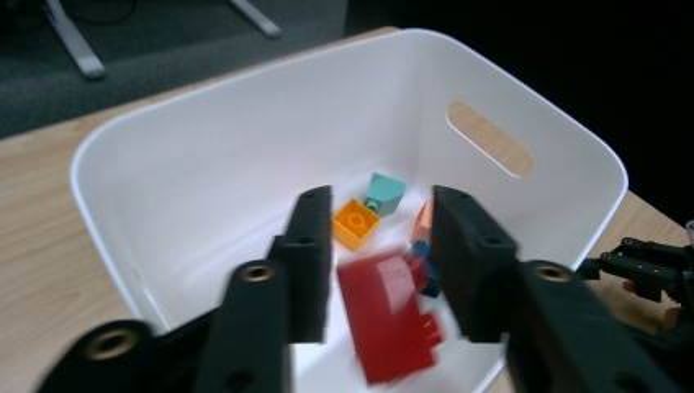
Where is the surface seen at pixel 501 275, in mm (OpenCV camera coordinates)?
(32, 16, 74)

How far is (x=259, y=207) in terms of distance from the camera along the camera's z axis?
0.28 meters

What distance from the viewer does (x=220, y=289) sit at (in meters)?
0.26

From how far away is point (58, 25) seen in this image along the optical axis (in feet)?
4.43

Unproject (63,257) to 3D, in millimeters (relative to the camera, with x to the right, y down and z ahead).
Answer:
(-210, 45, 261)

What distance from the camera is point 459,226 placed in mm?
83

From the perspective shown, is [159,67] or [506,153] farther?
[159,67]

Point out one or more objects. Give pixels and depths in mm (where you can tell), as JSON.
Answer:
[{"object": "orange brick", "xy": [354, 223], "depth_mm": 306}, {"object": "red brick", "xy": [390, 315]}, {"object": "teal brick", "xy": [385, 194], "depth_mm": 311}]

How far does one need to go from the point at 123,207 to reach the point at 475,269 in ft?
0.58

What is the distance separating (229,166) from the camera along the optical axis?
0.757 ft

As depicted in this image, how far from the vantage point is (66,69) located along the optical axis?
4.212 feet

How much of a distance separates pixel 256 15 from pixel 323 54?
1.74 metres

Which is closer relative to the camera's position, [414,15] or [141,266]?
[141,266]

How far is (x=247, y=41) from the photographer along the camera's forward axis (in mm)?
1614

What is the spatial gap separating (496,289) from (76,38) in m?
1.75

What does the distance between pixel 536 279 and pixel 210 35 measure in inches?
71.31

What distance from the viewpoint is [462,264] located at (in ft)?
0.26

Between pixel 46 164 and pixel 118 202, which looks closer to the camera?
pixel 118 202
